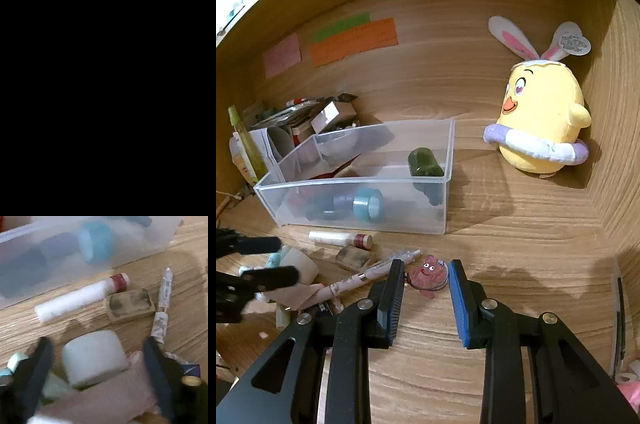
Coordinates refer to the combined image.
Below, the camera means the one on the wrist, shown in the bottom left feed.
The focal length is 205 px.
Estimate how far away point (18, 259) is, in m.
0.125
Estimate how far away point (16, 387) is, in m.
0.070
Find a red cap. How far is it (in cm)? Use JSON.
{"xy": [119, 282], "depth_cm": 17.6}
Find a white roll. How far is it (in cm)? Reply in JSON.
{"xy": [95, 361], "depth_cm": 11.2}
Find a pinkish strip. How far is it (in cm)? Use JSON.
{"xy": [112, 401], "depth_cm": 10.2}
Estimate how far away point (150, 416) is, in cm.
12.4
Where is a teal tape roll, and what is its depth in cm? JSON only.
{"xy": [97, 243], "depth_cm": 15.6}
